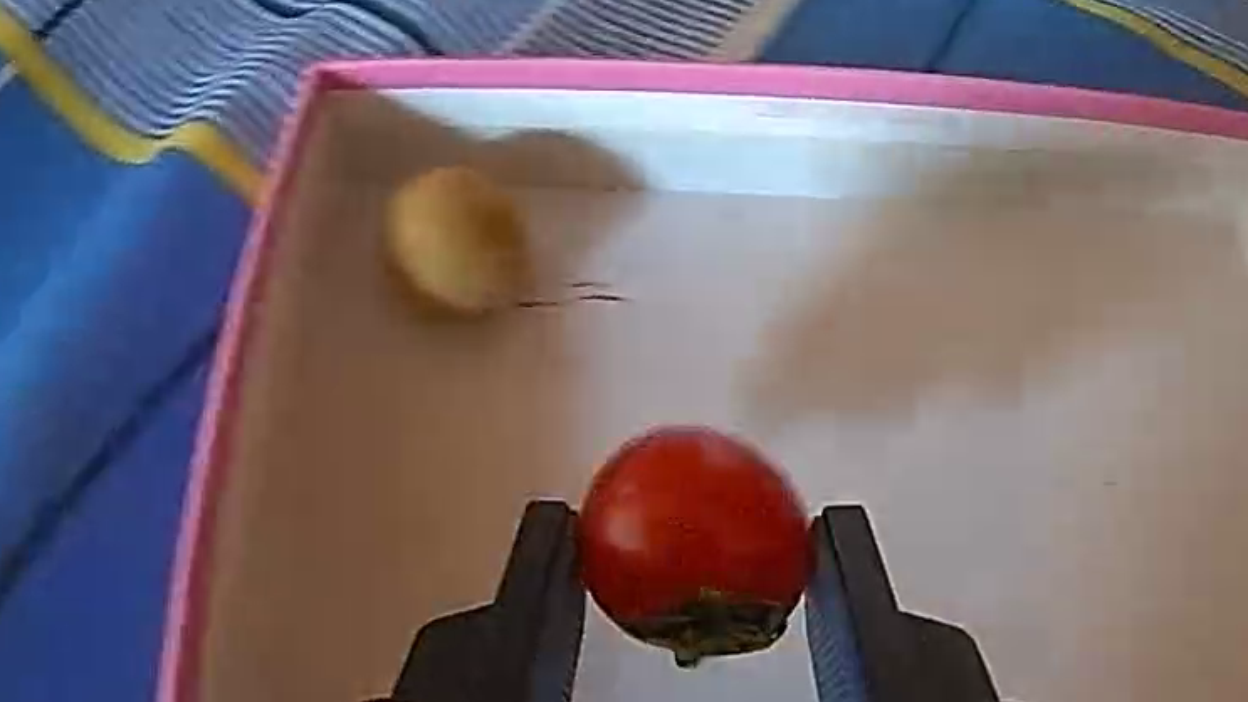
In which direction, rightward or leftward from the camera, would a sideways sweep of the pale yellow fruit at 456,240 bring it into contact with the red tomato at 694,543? rightward
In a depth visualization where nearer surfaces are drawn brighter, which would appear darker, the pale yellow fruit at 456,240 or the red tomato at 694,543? the pale yellow fruit
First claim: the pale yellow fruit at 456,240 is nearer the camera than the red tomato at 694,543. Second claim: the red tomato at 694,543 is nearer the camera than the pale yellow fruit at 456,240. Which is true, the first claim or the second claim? the second claim
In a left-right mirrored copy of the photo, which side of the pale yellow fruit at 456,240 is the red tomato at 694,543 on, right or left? left
